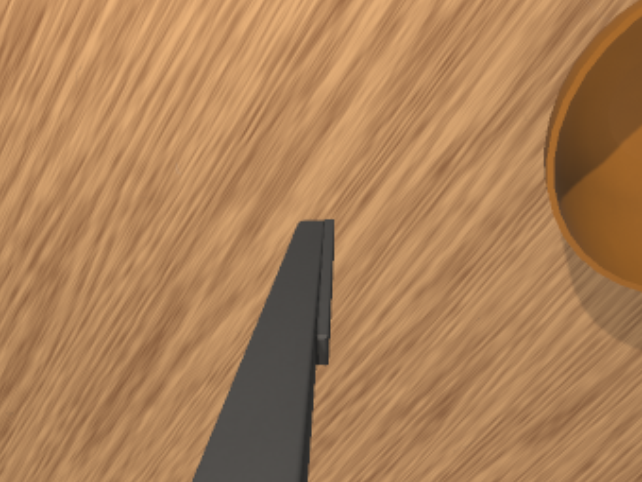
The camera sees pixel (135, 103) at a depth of 0.278 metres.
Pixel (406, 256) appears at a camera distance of 0.324 metres.
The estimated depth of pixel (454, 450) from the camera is 0.409 metres.
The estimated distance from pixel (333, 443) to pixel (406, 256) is 0.147 metres.
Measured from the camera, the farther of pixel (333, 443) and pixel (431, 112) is pixel (333, 443).
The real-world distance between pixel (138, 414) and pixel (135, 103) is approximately 0.203 metres.
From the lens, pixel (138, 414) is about 0.393 metres away.
